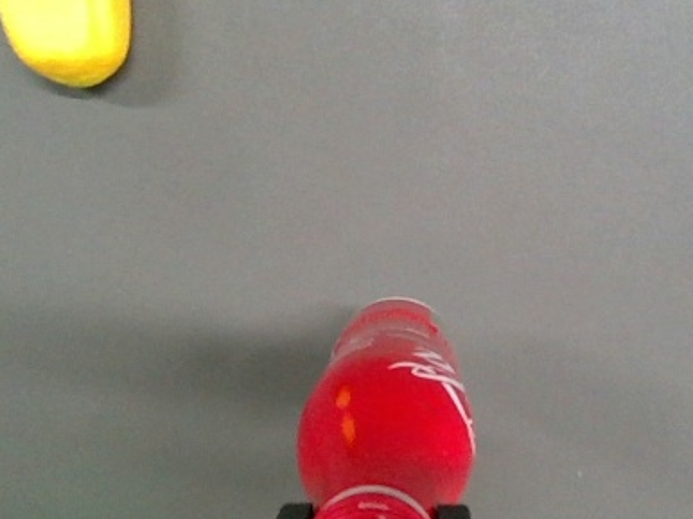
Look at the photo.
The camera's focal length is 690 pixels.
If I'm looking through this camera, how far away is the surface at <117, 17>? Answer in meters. roughly 0.335 m
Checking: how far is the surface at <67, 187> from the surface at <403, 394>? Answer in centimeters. roughly 26.5 cm
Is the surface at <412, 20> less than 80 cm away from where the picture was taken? yes
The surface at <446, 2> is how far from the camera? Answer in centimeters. roughly 34.7 cm
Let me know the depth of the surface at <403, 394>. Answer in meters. roughly 0.178 m
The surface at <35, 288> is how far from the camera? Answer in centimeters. roughly 38.9 cm
